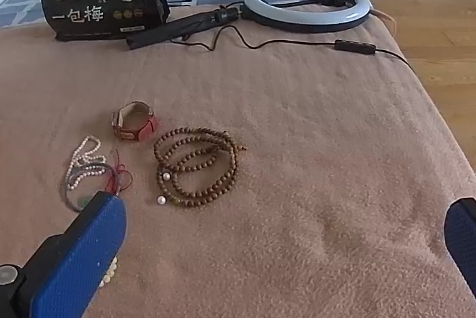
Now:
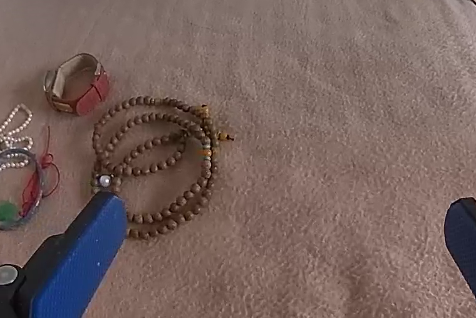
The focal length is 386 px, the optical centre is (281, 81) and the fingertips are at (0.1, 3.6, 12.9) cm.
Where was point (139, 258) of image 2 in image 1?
[195, 218]
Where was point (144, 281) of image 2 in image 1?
[199, 230]
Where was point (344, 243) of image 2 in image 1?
[318, 199]
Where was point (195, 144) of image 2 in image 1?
[223, 152]
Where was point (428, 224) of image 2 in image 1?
[369, 189]
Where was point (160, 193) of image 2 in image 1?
[205, 180]
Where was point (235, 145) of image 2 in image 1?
[248, 152]
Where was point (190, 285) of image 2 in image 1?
[229, 229]
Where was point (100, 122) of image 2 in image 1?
[157, 143]
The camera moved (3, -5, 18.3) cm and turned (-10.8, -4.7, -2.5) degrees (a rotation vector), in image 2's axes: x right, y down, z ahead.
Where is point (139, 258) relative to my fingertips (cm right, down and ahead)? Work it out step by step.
Match in image 1: (195, 218)
Lens distortion: too large to triangulate
Estimated depth ≈ 21.6 cm
Right of the camera ≈ -9.0 cm
Down from the camera ≈ 11.3 cm
Offset = (right, down, depth) - fingertips = (-9.0, 11.3, 21.6) - (0.1, 3.6, 12.9) = (-9.1, 7.7, 8.7) cm
Between the fingers? no
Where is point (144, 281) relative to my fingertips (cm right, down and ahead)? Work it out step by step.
Match in image 1: (199, 230)
Lens distortion: too large to triangulate
Estimated depth ≈ 20.6 cm
Right of the camera ≈ -8.5 cm
Down from the camera ≈ 12.4 cm
Offset = (right, down, depth) - fingertips = (-8.5, 12.4, 20.6) - (0.1, 3.6, 12.9) = (-8.6, 8.8, 7.7) cm
Between the fingers? no
